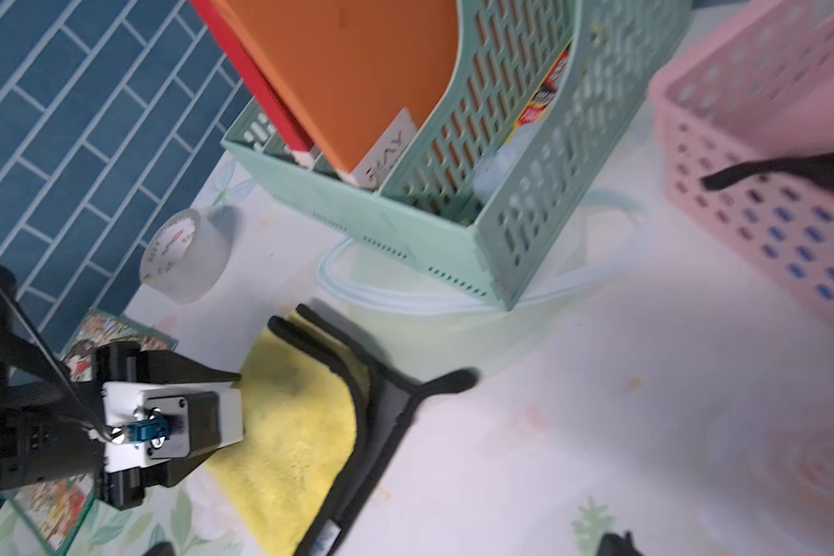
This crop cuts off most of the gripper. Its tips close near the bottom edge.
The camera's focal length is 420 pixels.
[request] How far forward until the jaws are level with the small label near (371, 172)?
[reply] 9.8 inches
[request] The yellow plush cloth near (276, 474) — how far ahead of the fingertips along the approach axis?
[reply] 7.0 inches
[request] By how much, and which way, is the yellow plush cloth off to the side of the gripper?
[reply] 3.1 inches left
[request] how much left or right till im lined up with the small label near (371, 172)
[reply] 0.2 inches left
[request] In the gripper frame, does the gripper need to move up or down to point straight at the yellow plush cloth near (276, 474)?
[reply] down
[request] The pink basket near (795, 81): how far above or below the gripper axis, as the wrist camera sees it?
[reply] 3.7 inches up
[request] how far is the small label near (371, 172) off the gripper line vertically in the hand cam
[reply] 1.5 inches up
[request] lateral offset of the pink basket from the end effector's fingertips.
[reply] 9.7 inches right
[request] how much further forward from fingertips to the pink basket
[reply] 8.6 inches
